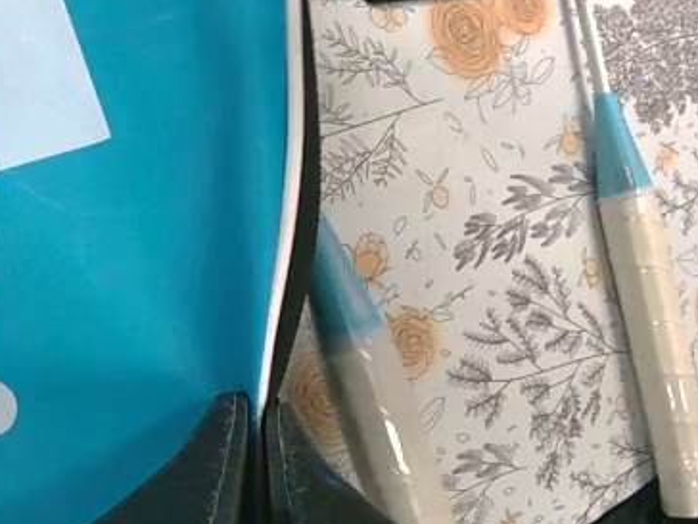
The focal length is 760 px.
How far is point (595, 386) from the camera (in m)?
0.36
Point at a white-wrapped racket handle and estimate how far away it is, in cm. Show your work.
Pixel: (687, 469)
Edges: (634, 361), (689, 348)
Span in the image = √((689 − 634)² + (361 − 348)²) = 57 px
True span ≈ 2.6 cm
Distance = focal length × true span ÷ span in the image = 760 × 2.6 ÷ 57 = 34.7 cm
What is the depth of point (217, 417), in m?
0.13
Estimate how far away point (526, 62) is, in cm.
34.3
